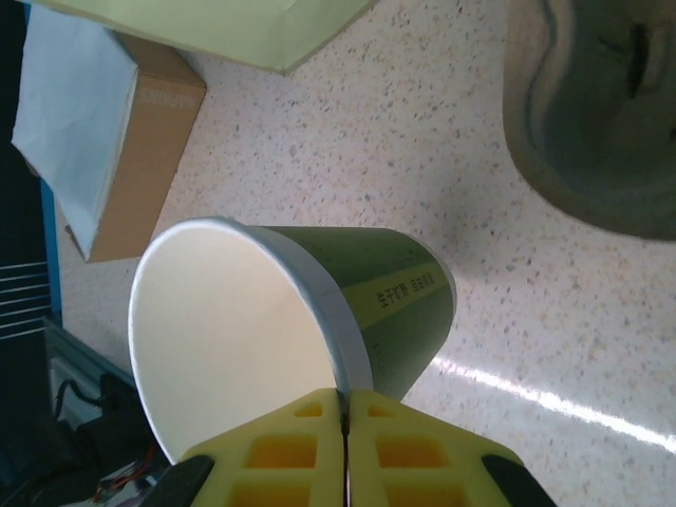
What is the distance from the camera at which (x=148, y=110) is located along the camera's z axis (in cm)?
32.5

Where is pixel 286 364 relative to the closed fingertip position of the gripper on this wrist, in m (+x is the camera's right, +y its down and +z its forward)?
(-0.022, 0.008, 0.071)

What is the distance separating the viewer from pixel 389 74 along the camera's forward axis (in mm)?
247

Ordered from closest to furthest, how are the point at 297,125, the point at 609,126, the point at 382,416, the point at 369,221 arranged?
the point at 382,416 → the point at 609,126 → the point at 369,221 → the point at 297,125

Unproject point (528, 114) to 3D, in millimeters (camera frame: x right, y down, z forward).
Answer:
(55, -41, 119)

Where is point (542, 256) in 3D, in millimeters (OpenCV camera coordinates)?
(103, -1, 209)

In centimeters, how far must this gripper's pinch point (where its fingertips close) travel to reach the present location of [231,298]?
7.4

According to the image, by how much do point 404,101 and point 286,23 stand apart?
0.08 m

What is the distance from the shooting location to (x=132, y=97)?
31.0cm

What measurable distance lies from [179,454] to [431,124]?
0.20 m

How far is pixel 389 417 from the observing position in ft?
0.25

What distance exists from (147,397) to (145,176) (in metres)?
0.28

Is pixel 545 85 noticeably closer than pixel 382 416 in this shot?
No

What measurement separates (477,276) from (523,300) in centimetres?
2.7

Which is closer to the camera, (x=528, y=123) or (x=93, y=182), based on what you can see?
(x=528, y=123)

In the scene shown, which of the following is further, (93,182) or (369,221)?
(93,182)

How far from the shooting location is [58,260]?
0.60m

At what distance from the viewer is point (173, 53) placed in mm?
350

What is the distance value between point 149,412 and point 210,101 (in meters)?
0.28

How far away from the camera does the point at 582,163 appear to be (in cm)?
12.3

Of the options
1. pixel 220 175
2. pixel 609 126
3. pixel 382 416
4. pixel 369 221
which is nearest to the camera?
pixel 382 416

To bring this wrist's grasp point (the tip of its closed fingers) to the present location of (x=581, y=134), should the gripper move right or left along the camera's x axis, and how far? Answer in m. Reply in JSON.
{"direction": "right", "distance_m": 0.074}

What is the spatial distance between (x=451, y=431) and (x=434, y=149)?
0.19m

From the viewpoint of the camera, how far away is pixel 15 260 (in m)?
0.62

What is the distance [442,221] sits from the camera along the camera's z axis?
239 mm

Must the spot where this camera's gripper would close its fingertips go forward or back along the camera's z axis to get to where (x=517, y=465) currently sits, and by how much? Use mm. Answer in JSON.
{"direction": "back", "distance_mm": 33}

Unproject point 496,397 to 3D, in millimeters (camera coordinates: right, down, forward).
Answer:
(89, 79, 233)
